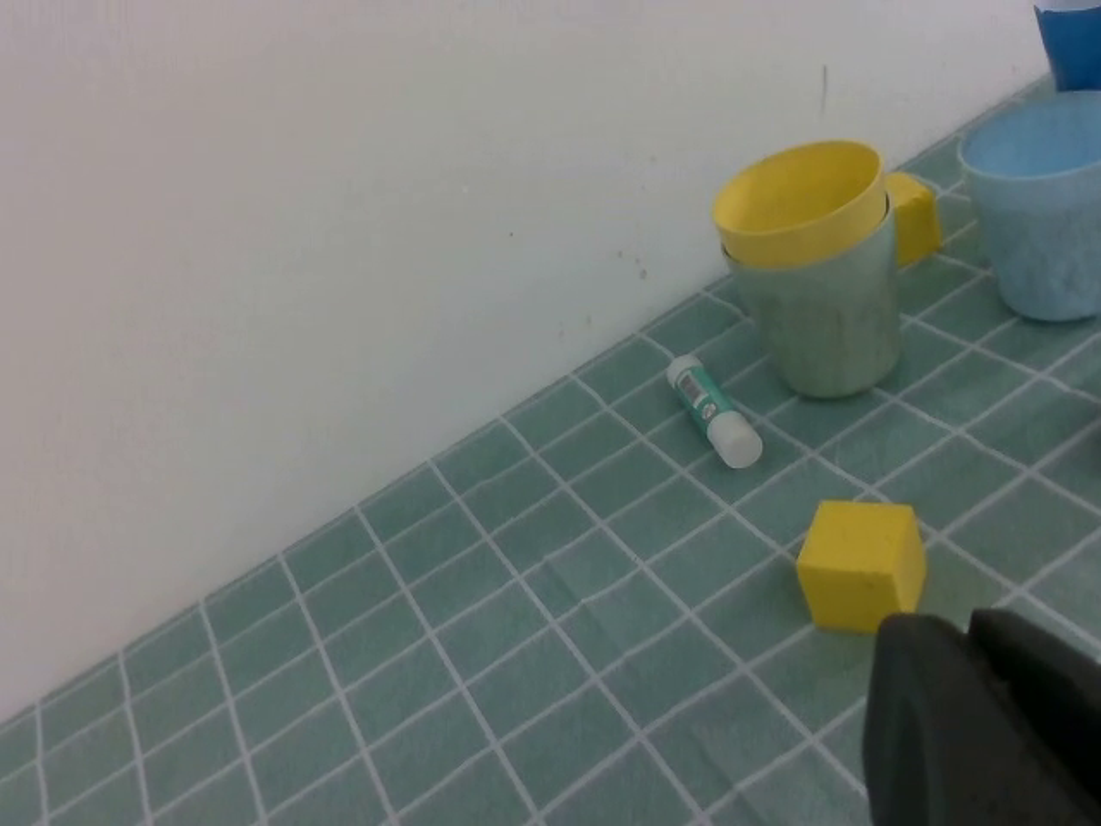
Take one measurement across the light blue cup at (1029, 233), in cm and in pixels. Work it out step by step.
Actual span ≈ 10.3 cm
Edges: (1029, 104), (1029, 317)
Span in pixels = 317 − 104 = 213 px
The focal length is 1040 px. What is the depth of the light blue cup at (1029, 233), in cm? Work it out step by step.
Depth = focal length × actual span / span in pixels = 1040 × 10.3 / 213 = 50.3 cm
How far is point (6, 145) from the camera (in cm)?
45.6
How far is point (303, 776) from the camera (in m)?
0.46
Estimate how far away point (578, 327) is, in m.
0.64
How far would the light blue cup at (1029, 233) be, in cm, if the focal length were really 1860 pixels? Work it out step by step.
Depth = focal length × actual span / span in pixels = 1860 × 10.3 / 213 = 89.9 cm
